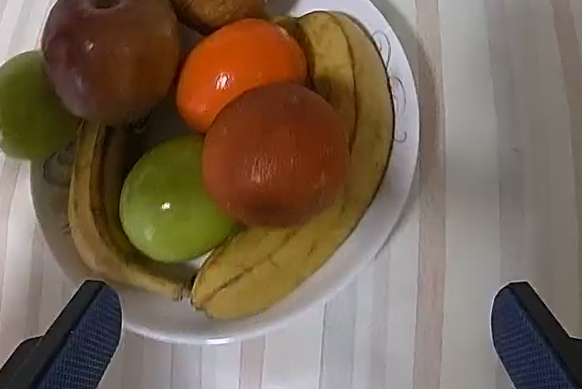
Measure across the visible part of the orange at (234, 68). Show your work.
True size ≈ 5.8 cm
Edge pixels: (175, 98), (294, 39)
Apparent size = √((294 - 175)² + (98 - 39)²) = 133 px
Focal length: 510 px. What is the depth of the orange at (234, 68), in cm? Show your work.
Depth = focal length × true size / apparent size = 510 × 5.8 / 133 = 22.2 cm
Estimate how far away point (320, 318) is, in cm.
23.5
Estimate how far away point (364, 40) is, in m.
0.236
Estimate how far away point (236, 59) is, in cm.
21.2
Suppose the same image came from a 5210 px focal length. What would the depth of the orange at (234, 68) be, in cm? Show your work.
Depth = focal length × true size / apparent size = 5210 × 5.8 / 133 = 227.2 cm
